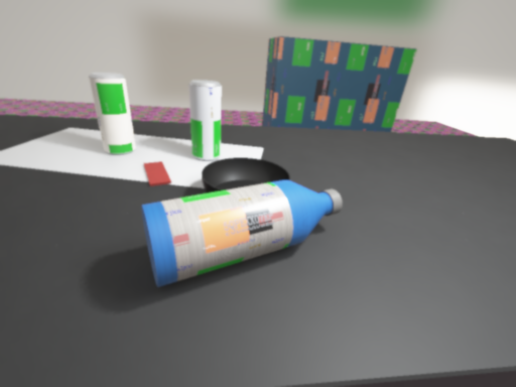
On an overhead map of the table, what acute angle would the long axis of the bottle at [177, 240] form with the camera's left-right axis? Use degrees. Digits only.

28

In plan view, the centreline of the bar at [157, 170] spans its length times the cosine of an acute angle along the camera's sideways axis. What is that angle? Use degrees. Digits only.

63

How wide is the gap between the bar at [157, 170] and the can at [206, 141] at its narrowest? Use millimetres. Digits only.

56

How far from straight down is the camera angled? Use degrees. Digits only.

62

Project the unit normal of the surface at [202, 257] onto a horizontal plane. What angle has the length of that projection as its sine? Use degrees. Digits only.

86

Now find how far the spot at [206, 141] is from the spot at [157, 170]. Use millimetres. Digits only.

98

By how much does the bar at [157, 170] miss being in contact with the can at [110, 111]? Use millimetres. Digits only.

60

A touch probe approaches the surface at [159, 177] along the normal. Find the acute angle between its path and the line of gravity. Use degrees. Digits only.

1

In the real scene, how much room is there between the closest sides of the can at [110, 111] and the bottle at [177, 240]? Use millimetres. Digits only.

284

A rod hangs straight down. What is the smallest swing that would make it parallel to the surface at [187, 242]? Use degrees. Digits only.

31

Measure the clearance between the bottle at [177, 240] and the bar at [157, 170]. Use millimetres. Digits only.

147

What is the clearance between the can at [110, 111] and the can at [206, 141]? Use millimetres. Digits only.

109

